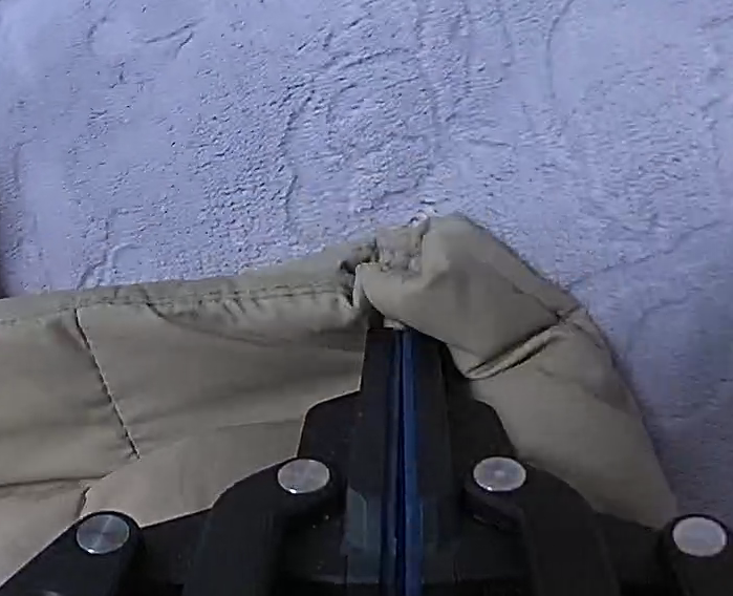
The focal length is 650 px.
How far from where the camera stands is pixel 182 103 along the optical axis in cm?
14.0

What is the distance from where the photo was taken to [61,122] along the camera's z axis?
15.5 cm

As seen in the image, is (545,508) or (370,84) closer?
(545,508)

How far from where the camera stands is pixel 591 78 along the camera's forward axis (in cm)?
10.8

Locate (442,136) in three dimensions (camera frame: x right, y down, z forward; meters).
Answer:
(0.014, -0.030, 0.117)

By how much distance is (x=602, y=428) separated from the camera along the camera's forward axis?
0.308ft

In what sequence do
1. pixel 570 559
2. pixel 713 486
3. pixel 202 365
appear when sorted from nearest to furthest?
1. pixel 570 559
2. pixel 713 486
3. pixel 202 365

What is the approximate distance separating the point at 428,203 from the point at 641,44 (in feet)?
0.165

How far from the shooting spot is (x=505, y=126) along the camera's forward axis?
4.43 inches

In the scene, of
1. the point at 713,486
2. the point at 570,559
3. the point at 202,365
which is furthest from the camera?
the point at 202,365

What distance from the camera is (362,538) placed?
0.074 meters

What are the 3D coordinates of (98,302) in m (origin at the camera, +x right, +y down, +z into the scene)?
(-0.052, 0.002, 0.118)

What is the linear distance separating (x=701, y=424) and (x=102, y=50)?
0.164 meters

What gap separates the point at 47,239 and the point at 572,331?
4.91 inches

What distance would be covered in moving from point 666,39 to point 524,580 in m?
0.095

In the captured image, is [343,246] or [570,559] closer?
[570,559]

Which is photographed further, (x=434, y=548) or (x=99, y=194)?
(x=99, y=194)

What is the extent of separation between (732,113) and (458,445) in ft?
0.243

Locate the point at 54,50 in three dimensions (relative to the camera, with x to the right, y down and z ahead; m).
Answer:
(-0.092, -0.068, 0.162)

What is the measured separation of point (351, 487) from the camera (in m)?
0.081

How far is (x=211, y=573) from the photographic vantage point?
0.064m

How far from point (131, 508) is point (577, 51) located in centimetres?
12.2

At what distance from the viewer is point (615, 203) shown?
10.5 centimetres
